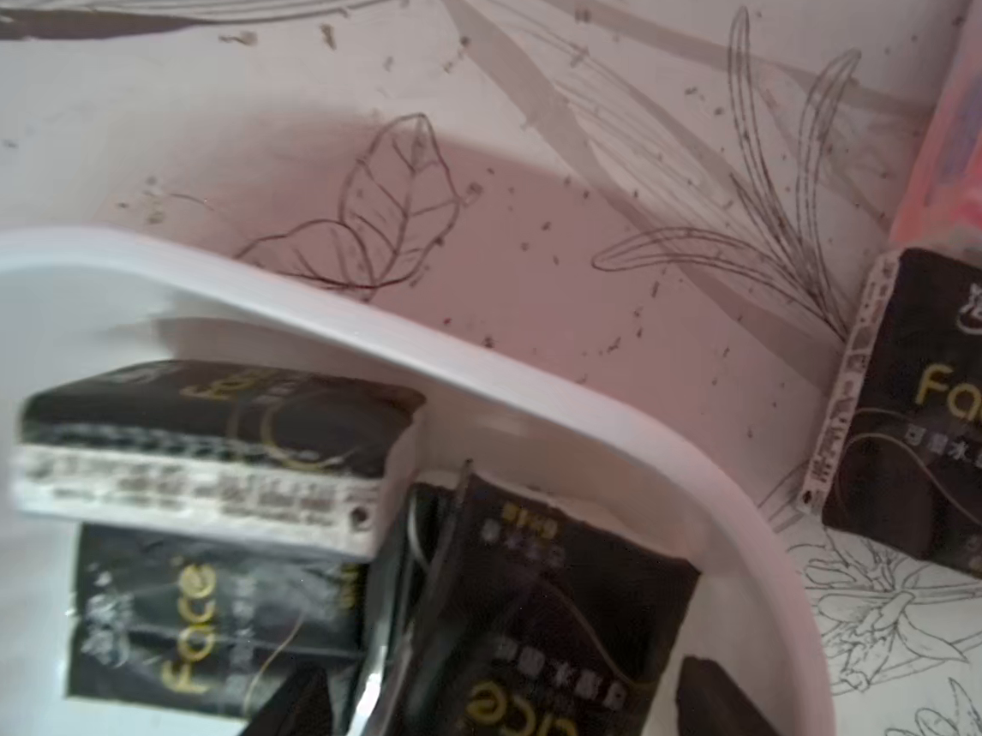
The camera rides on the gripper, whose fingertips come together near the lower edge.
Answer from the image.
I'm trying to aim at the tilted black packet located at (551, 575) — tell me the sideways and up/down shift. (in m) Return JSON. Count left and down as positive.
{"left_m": -0.007, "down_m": -0.014}

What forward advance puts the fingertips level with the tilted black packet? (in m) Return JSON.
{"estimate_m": 0.012}

